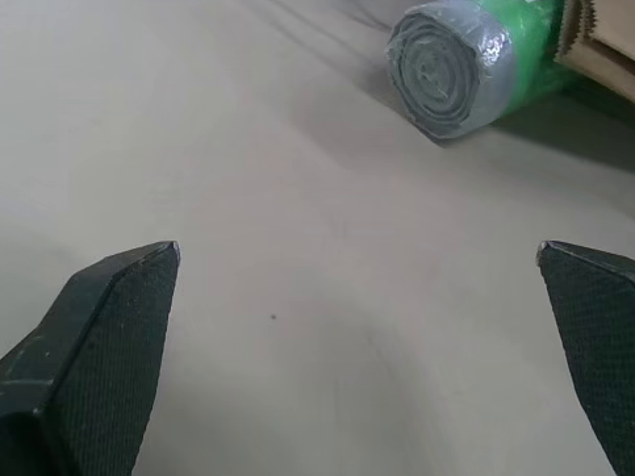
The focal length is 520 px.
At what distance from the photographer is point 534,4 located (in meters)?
0.189

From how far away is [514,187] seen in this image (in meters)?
0.181

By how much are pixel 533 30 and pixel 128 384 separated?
18.2cm

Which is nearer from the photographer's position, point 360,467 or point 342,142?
point 360,467

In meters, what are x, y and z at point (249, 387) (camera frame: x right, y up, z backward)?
(-0.016, -0.035, -0.123)

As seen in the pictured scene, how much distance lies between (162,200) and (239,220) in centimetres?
2.4

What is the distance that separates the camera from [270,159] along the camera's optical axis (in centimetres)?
17.5

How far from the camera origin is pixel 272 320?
0.446 feet

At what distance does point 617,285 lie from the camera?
0.075 meters

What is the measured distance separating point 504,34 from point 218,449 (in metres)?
0.162

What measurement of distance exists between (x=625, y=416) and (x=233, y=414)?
7.8 cm

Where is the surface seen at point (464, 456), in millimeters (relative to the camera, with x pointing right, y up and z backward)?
(34, -51, -120)

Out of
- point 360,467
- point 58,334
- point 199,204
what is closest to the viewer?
point 58,334

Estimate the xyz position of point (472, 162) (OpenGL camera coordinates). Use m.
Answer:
(0.056, 0.027, -0.187)

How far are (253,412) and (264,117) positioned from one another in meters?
0.109

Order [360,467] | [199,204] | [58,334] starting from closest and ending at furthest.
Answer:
1. [58,334]
2. [360,467]
3. [199,204]

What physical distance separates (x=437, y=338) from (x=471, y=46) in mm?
103

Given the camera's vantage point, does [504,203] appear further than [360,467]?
Yes

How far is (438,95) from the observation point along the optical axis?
7.69 inches

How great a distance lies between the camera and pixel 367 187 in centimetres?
17.3

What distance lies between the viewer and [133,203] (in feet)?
0.505

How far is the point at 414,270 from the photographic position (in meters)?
0.153

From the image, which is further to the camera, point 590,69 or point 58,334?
point 590,69
